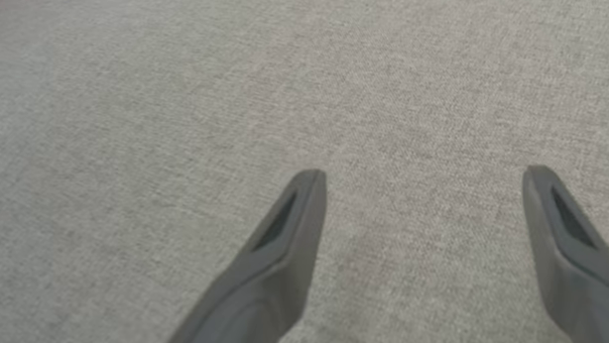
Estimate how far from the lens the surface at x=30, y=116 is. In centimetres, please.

23.3 centimetres.

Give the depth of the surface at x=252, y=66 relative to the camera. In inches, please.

8.1 inches.

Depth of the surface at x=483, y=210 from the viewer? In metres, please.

0.121 metres.

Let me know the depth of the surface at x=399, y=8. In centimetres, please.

20.4 centimetres.

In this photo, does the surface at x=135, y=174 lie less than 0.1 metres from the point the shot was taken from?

No.

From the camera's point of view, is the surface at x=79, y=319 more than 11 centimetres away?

Yes.

